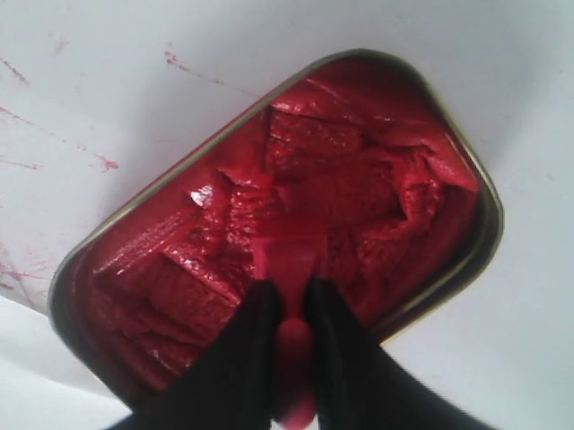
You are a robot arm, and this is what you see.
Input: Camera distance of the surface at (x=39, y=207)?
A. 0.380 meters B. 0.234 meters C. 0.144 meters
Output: C
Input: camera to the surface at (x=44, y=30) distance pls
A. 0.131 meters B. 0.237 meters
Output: A
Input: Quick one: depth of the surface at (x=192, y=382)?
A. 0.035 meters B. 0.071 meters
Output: B
